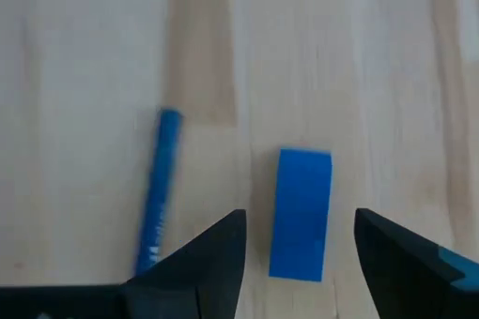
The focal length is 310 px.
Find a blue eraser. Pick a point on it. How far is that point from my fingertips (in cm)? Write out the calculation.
Where the fingertips would meet: pixel (304, 221), depth ≈ 10.9 cm
Blue eraser: pixel (300, 215), depth ≈ 12.0 cm
Forward = object depth - fingertip depth = 12.0 - 10.9 = 1.1 cm
Right of the fingertips ≈ -0.1 cm
Down from the fingertips ≈ -0.1 cm
Straight-line distance = √(forward² + right² + down²) = √(1.1² + (-0.1)² + (-0.1)²) = 1.1 cm
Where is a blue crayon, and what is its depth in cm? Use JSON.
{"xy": [158, 191], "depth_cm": 12.3}
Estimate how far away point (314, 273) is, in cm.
11.8
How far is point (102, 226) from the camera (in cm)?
12.4
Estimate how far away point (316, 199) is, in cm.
12.0
